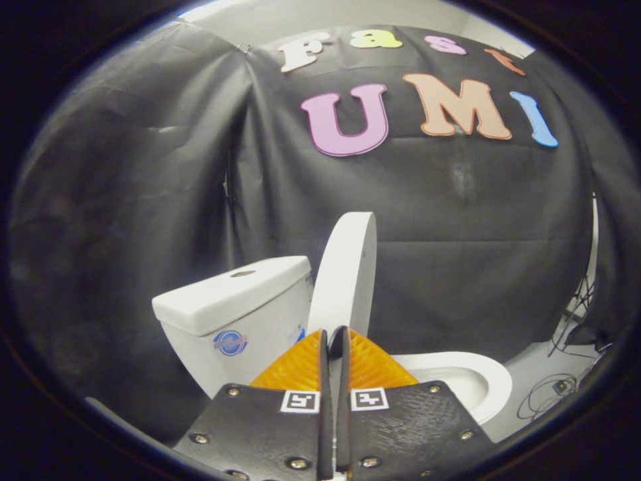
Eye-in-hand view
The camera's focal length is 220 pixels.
Depth reading at the tank near [236, 307] in millimetres?
221
i need the depth for the surface at [483, 301]
Measure in millimetres.
526
is the surface at [420, 184] nearer to camera compared to the surface at [314, 188]
True or false?
True.
Let me know the depth of the surface at [305, 194]. Measure in millimetres.
703
Let me know the depth of the surface at [215, 111]. Measure in millimetres.
546
Checking: how far is the surface at [394, 240] from my camera right now in millimetres?
619
Distance of the surface at [481, 329] from the lens in millimetres?
533
